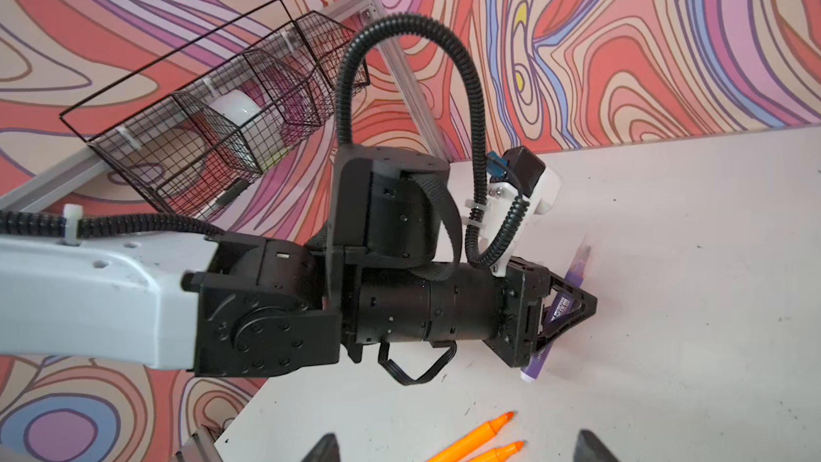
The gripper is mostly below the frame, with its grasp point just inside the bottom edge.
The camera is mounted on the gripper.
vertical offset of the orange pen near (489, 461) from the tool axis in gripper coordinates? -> down by 22.7 centimeters
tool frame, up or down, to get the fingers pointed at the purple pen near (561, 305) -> down
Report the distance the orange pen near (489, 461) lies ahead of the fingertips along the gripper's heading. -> 15.2 centimeters
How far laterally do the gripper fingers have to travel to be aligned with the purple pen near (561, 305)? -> right by 9.1 centimeters
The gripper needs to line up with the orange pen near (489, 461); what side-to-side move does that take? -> right by 3.2 centimeters
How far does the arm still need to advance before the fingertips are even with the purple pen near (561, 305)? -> 18.9 centimeters
